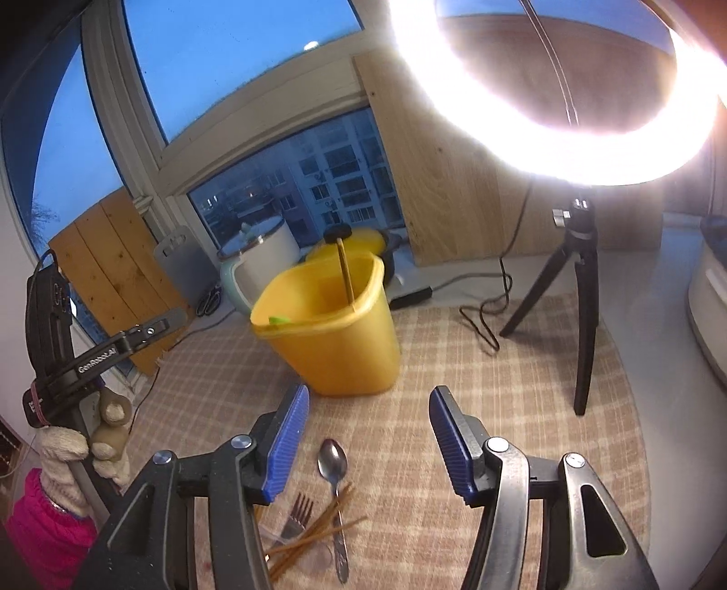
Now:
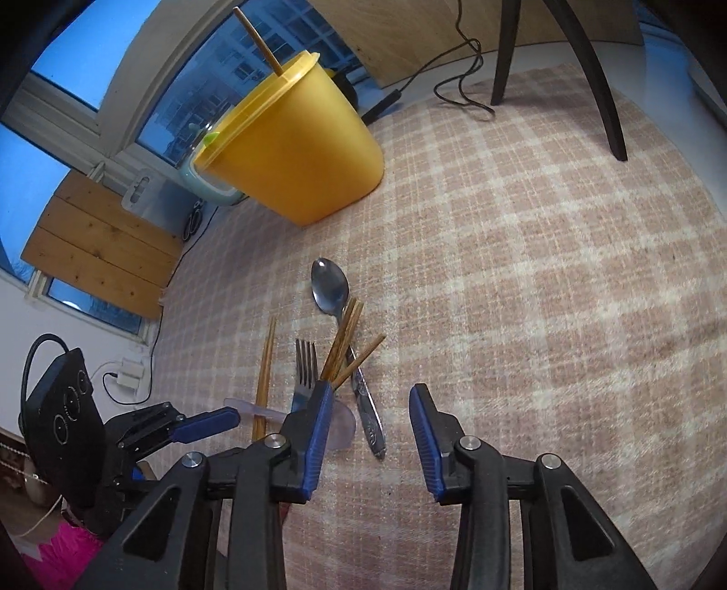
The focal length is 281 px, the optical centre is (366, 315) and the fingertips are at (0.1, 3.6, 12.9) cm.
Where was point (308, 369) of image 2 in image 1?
[302, 512]
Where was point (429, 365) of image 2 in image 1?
[390, 537]
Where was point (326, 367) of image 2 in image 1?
[320, 520]
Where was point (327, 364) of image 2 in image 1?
[320, 518]
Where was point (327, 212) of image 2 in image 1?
[343, 393]
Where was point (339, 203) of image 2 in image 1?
[355, 393]
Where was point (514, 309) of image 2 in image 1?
[454, 518]
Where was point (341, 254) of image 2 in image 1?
[346, 437]
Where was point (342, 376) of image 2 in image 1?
[330, 530]
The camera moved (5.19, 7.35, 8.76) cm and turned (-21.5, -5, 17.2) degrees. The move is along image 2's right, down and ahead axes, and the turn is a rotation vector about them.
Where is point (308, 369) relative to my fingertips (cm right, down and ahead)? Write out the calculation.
In image 1: (302, 512)
Lens distortion: large, but it has little effect on this depth
With the camera's turn undone = (302, 512) rotated by (21.5, 5, -17.2) degrees = (372, 388)
Disparity in x = 372 - 308 = 64 px
Pixels from centre = 372 - 366 = 6 px
Depth = (focal length * move right - pixels from centre * move ahead) / disparity = (281 * 5.19 - 6 * 8.76) / 64 = (1458.39 - 52.56) / 64 = 1405.83 / 64 = 22.0 cm
Right of the camera ≈ -4.7 cm
Down from the camera ≈ 4.3 cm
Offset = (right, down, depth) - fingertips = (-4.7, 4.3, 22.0) - (0.1, 3.6, 12.9) = (-4.8, 0.7, 9.1) cm
Would the fingertips close on that exact spot? no
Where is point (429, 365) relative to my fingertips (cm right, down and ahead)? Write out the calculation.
In image 1: (390, 537)
Lens distortion: too large to triangulate
Depth by eye ≈ 16.9 cm
Right of the camera = (x - centre x) * depth / focal length = (429 - 366) * 16.9 / 281 = 3.8 cm
Down from the camera = (y - centre y) * depth / focal length = (365 - 315) * 16.9 / 281 = 3.0 cm
Offset = (right, down, depth) - fingertips = (3.8, 3.0, 16.9) - (0.1, 3.6, 12.9) = (3.7, -0.6, 4.0) cm
Would the fingertips close on that exact spot? no
